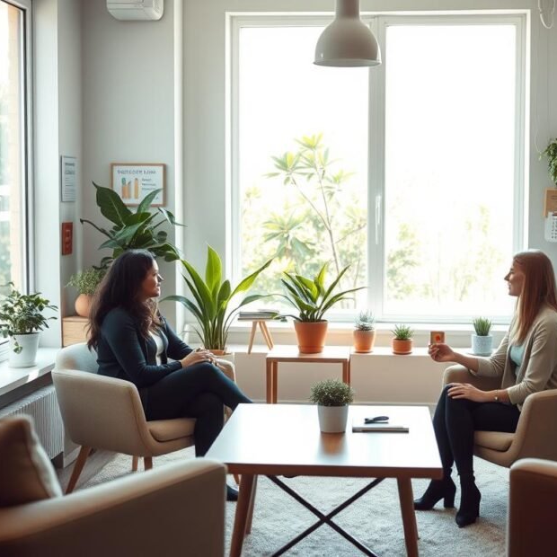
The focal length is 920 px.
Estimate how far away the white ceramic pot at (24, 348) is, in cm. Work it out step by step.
Opposite edges: (23, 333), (23, 368)
Actual size ≈ 17.2 cm
Apparent size = 368 - 333 = 35 px
Distance from the camera = focal length * actual size / apparent size = 920 * 17.2 / 35 = 452.1 cm
